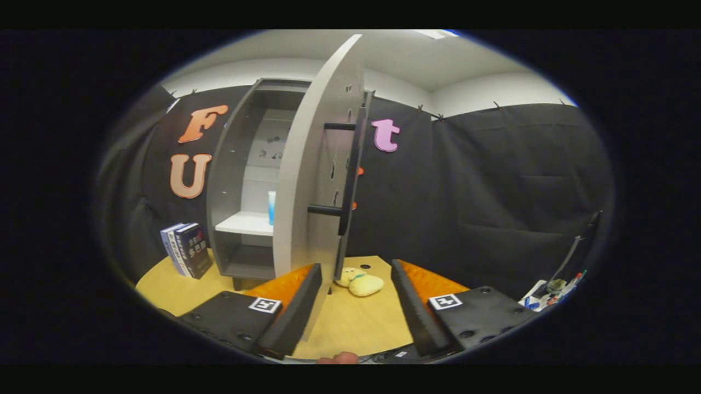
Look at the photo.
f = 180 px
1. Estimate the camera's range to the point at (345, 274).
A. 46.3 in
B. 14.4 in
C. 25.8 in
C. 25.8 in
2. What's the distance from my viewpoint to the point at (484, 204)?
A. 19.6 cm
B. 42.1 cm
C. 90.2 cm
C. 90.2 cm
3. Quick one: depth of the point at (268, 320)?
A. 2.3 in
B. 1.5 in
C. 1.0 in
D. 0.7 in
A. 2.3 in
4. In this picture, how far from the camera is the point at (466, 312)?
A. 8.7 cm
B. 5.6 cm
B. 5.6 cm
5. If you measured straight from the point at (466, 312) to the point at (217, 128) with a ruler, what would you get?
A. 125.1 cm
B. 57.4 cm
A. 125.1 cm
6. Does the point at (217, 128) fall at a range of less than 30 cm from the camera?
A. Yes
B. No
B. No
